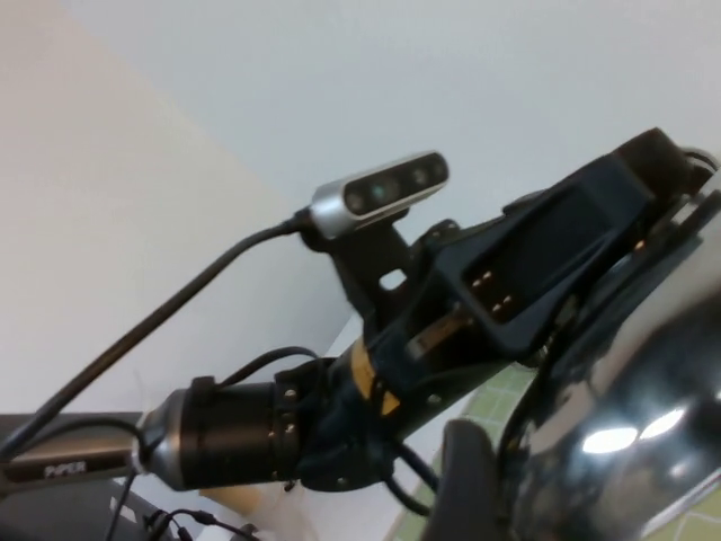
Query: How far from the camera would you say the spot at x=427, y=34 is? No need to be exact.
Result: The depth is 82 cm.
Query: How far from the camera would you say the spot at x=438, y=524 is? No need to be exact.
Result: The depth is 8 cm.
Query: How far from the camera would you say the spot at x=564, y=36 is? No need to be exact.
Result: The depth is 70 cm.
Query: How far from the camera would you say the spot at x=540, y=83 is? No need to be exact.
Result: The depth is 78 cm.
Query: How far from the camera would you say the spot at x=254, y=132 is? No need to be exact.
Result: The depth is 133 cm.
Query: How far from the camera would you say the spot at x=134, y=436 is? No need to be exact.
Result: The depth is 38 cm.
